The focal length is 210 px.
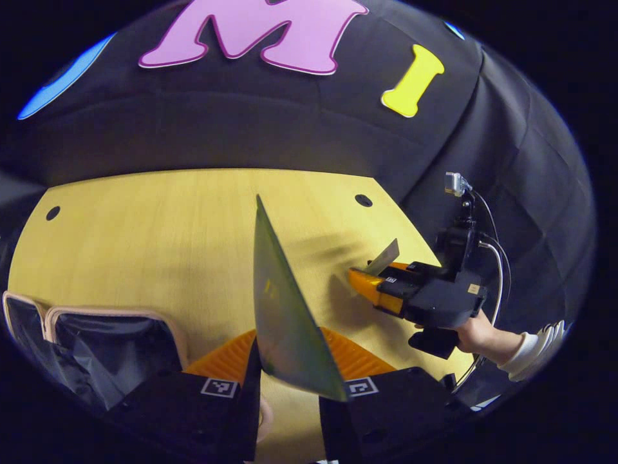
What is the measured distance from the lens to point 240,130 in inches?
15.36

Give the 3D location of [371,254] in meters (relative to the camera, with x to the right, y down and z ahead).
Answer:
(0.142, 0.058, 0.446)

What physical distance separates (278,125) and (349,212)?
302 millimetres

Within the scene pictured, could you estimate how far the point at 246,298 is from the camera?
289mm

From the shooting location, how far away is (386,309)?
9.82 inches

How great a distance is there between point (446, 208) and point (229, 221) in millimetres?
849

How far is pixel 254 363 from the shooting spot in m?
0.089

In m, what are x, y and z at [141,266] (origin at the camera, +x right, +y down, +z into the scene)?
(-0.275, 0.064, 0.253)

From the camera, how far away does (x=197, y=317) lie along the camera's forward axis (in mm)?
240

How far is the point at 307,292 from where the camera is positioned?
1.088 feet

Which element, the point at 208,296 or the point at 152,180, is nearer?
the point at 208,296

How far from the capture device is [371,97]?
387 mm

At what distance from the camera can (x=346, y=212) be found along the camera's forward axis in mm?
523

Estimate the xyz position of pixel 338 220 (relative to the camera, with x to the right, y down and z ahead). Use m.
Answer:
(0.072, -0.031, 0.491)

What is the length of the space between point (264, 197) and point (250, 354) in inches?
16.22

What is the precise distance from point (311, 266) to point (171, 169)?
43.5 centimetres

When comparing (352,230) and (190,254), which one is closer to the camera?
(190,254)

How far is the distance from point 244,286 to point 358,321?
0.205 m

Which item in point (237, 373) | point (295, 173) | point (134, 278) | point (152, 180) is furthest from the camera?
point (295, 173)

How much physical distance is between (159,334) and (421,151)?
0.896 meters

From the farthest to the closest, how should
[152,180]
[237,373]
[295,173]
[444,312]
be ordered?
[295,173] > [152,180] > [444,312] > [237,373]

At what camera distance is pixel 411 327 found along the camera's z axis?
1.107ft

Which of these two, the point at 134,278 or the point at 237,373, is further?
the point at 134,278
